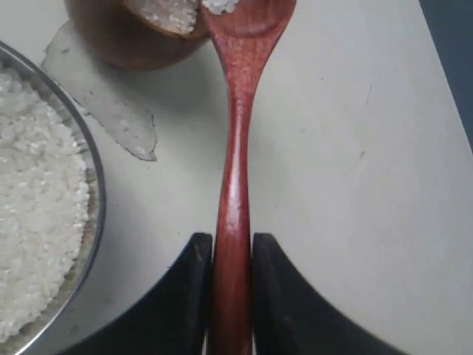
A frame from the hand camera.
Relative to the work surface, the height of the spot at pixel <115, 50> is 4.1 cm.
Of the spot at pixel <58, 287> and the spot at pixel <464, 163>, the spot at pixel <464, 163> is lower.
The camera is 23.0 cm above the work surface.
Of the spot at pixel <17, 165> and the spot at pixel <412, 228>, the spot at pixel <412, 228> is lower.
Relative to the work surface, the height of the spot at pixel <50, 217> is 5.4 cm.
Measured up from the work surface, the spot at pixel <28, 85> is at 5.4 cm.
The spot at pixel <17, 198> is 5.0 cm above the work surface.
